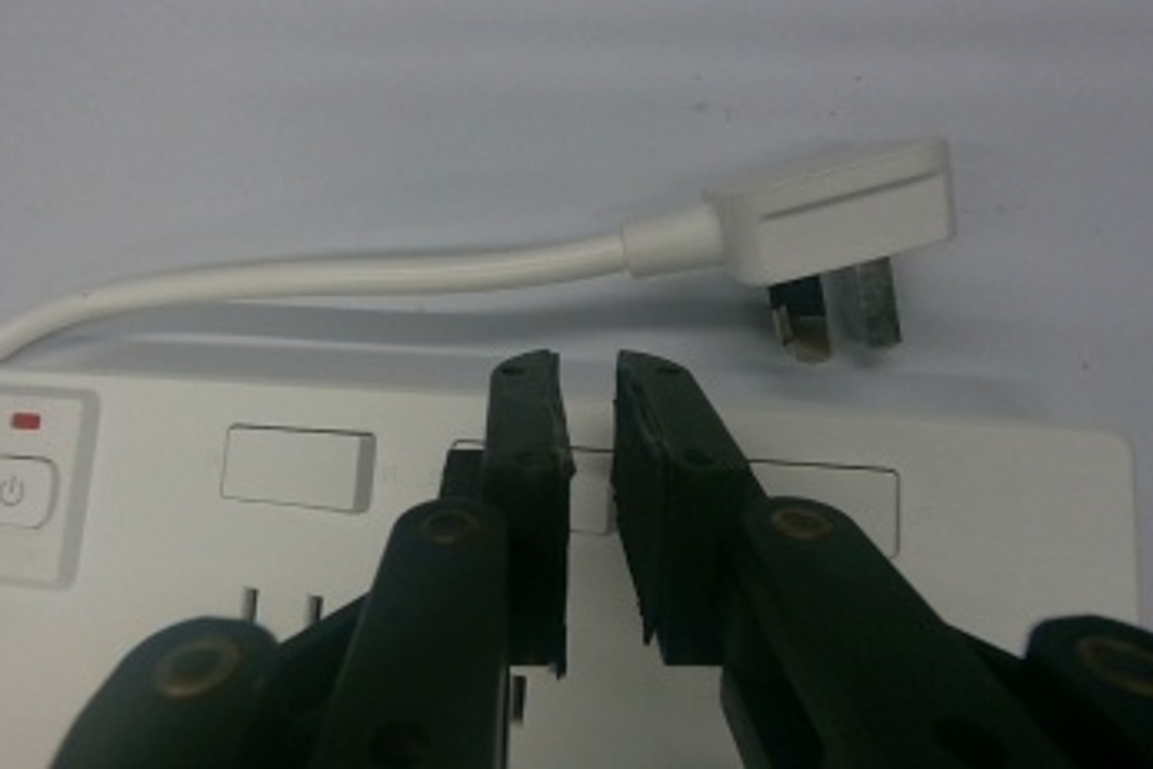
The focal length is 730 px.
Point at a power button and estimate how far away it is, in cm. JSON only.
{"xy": [14, 487], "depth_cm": 14.0}
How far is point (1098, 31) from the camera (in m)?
0.139
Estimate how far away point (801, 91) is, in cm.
14.8
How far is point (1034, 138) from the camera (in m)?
0.139
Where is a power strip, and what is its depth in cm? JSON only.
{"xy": [168, 501], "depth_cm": 13.6}
